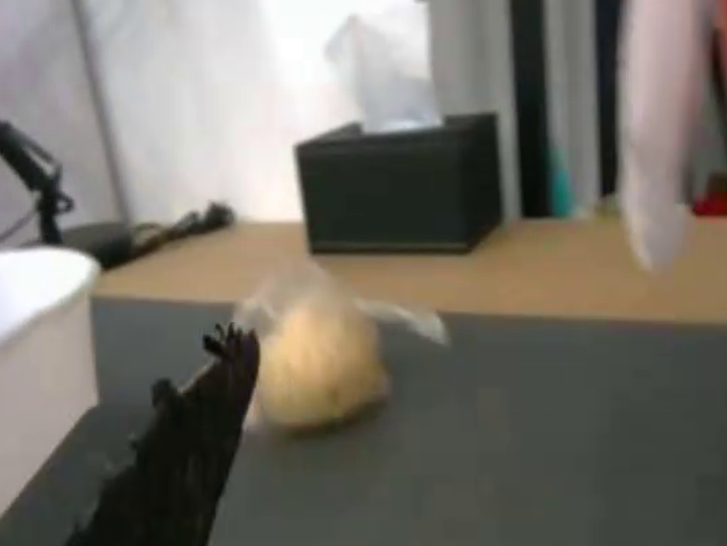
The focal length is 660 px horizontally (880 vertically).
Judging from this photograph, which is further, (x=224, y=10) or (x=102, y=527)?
(x=224, y=10)

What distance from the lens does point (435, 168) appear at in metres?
0.70

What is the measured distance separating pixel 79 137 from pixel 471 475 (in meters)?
0.89

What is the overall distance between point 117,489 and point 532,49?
32.44 inches

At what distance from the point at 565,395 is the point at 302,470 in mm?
172

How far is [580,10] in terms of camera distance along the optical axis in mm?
1210

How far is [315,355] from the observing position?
1.423 ft

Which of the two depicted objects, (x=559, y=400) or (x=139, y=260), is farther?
(x=139, y=260)

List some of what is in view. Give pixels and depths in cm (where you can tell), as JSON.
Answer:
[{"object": "black tissue box", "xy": [404, 180], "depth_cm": 72.0}, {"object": "clear bag", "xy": [322, 363]}]

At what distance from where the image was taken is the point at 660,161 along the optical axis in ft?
0.61

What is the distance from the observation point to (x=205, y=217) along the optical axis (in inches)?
38.79

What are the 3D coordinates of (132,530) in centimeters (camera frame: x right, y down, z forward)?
(-2.9, 2.5, 8.8)

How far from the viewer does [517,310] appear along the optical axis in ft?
1.81

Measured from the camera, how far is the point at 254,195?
3.250 ft

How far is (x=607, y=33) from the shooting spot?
1276 millimetres

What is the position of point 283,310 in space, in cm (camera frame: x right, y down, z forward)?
(-5.0, 1.9, 45.4)

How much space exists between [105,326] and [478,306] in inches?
14.87

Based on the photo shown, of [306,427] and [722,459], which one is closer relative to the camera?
[722,459]
